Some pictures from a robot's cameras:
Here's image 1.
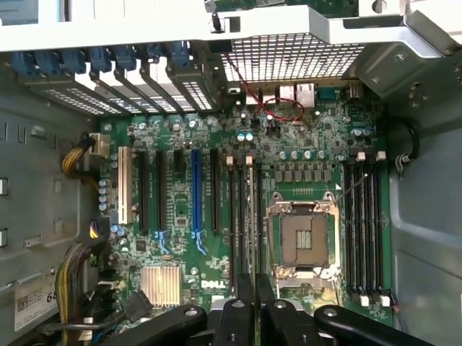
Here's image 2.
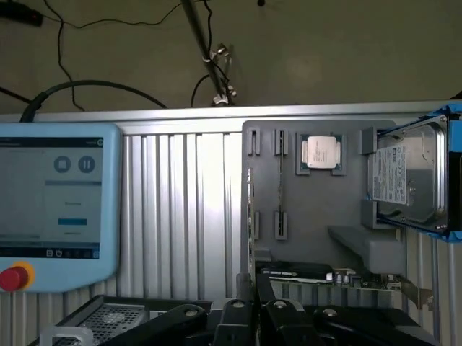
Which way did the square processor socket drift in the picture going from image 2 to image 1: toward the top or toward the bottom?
toward the bottom
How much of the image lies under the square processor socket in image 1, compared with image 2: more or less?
less
